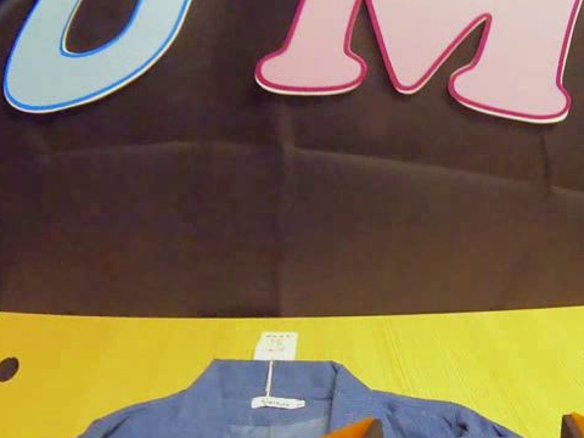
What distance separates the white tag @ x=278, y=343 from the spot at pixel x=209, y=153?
~26.5 cm.

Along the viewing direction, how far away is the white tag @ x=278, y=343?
~46.9 cm.

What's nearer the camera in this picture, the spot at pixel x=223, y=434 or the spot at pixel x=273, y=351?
The spot at pixel x=223, y=434.

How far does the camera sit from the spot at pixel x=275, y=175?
~42.6 cm.

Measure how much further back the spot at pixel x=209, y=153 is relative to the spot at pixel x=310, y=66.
~5.5 cm.

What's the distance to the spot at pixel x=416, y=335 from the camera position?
~44.8 cm.

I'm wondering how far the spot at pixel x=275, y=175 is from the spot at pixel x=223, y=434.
~29.7 cm.

